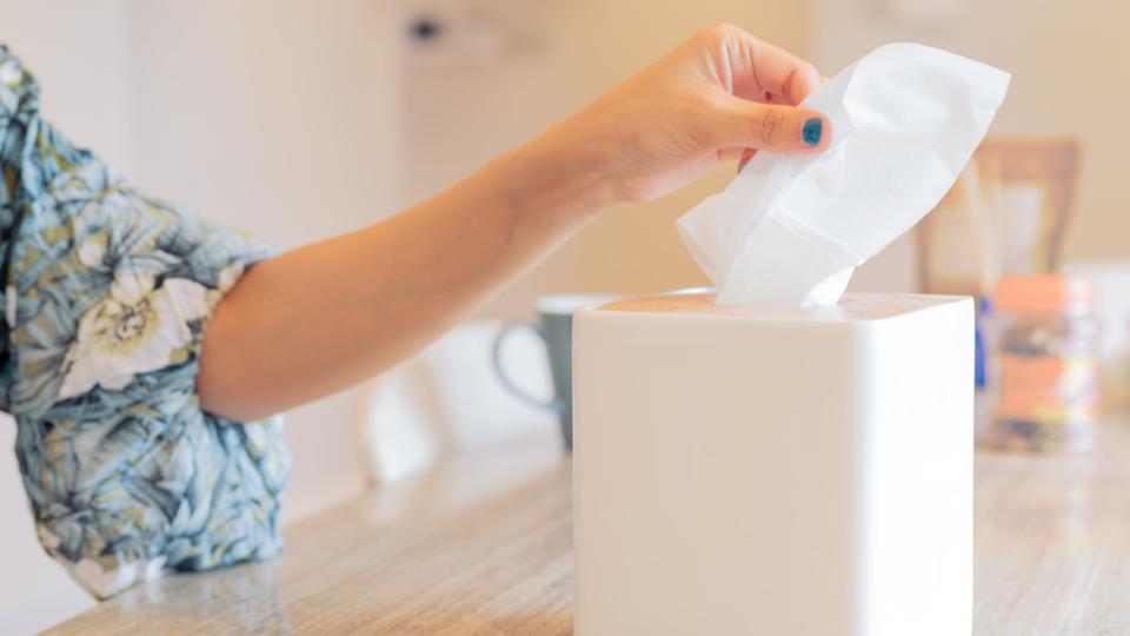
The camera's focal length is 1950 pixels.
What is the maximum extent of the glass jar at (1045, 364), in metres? Looks like 0.13 m.
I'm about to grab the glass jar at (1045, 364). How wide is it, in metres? Looks like 0.07 m.
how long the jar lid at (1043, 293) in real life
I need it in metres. I'd put the jar lid at (1043, 293) at 0.07 m.
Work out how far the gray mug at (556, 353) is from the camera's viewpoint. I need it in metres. Looks like 1.39 m.
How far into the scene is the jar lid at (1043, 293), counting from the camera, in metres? It's about 1.40 m away.
